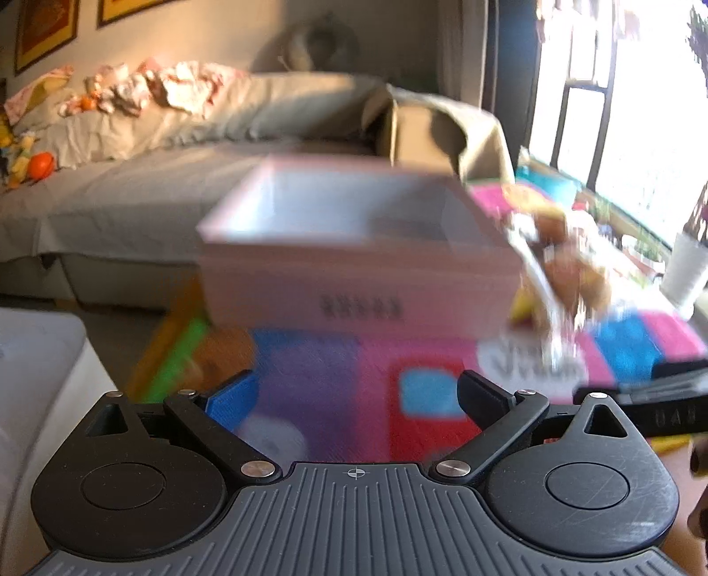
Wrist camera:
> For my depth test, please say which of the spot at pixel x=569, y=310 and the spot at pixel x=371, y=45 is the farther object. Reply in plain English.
Given the spot at pixel x=569, y=310 and the spot at pixel x=371, y=45, the farther one from the lens is the spot at pixel x=371, y=45.
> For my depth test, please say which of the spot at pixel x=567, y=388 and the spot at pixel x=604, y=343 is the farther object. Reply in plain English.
Given the spot at pixel x=567, y=388 and the spot at pixel x=604, y=343, the farther one from the lens is the spot at pixel x=604, y=343.
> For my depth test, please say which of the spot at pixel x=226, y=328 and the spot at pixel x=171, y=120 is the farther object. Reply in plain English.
Given the spot at pixel x=226, y=328 and the spot at pixel x=171, y=120, the farther one from the lens is the spot at pixel x=171, y=120.
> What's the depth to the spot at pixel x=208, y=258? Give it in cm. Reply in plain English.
The z-distance from the camera to the spot at pixel x=208, y=258 is 18.0 cm.
